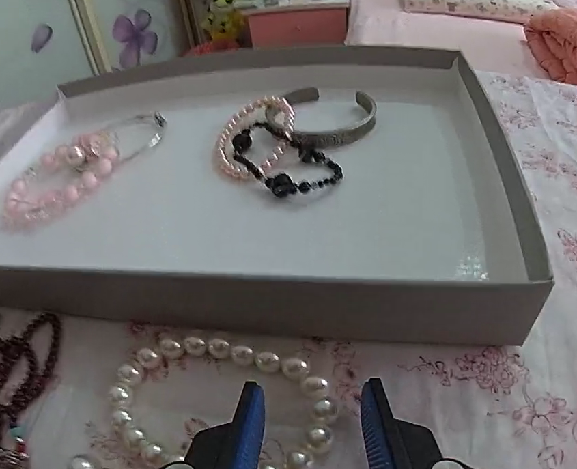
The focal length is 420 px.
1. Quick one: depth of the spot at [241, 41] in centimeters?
191.2
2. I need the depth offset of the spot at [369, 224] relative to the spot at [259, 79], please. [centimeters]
-10.7
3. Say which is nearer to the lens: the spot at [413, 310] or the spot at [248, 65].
spot at [413, 310]
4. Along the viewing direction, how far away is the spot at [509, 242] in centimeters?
14.9
